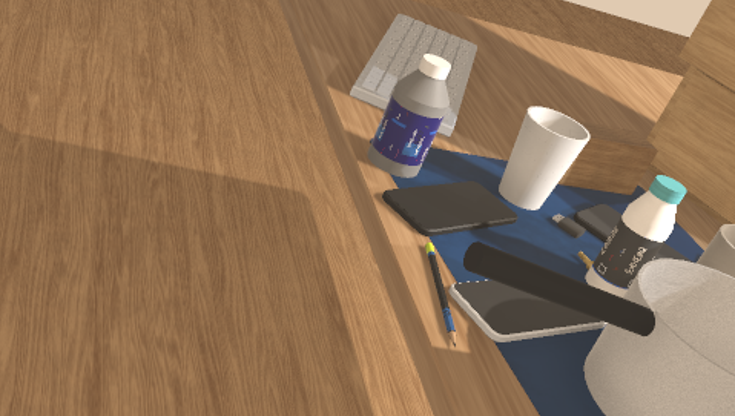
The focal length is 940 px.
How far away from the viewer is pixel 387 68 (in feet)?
4.022

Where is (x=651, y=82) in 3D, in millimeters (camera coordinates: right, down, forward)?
(484, -215, 1678)

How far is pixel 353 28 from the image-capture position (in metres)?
1.359

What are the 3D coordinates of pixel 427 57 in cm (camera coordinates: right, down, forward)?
(5.9, -15.1, 96.6)

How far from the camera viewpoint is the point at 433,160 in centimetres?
106.7

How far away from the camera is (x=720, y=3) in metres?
1.142

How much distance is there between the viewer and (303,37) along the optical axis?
4.169 ft

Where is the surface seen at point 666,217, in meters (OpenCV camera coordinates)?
(0.275, 0.009, 0.900)

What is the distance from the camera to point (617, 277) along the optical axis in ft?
3.041

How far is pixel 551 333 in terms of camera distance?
2.739 feet

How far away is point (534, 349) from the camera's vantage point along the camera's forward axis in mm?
810

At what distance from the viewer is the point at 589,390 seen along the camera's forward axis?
78.7 cm
